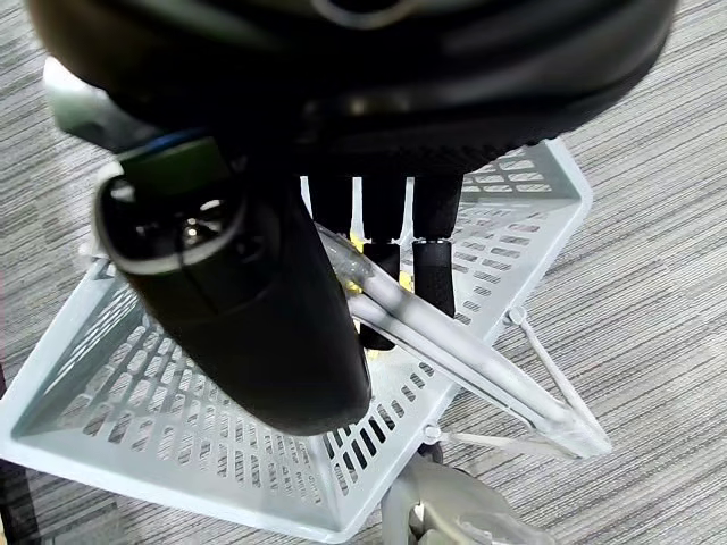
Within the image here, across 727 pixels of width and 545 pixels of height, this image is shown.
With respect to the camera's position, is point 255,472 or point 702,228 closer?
point 255,472

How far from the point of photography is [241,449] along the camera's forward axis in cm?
26.6

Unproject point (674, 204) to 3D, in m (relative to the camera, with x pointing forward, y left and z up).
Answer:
(0.588, -0.543, 0.137)

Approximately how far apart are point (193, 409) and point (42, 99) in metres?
0.912

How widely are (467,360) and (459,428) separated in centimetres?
48.9

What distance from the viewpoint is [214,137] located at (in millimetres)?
53

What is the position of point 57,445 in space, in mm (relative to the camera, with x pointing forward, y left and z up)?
(215, 193, -103)

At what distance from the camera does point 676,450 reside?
51.4 cm

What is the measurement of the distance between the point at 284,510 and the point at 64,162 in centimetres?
82.1

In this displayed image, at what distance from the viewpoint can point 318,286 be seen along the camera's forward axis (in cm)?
6.9

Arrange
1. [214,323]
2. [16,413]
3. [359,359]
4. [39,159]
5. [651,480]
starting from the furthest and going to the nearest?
[39,159] > [651,480] > [16,413] > [359,359] > [214,323]

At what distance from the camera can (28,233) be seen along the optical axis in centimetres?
66.6

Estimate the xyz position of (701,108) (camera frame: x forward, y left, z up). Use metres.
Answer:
(0.621, -0.632, 0.326)

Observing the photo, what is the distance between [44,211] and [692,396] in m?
1.201

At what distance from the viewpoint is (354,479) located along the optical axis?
0.283 m

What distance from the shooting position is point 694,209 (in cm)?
58.4

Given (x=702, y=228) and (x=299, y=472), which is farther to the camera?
(x=702, y=228)

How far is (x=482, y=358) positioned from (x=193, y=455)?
23.1 cm

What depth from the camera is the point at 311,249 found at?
0.067 m

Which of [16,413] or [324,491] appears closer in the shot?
[16,413]

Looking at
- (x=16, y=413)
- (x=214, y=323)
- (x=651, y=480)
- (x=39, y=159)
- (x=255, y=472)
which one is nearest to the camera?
(x=214, y=323)

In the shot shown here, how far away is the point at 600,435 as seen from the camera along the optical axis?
0.159 m

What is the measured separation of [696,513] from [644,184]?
0.531 meters
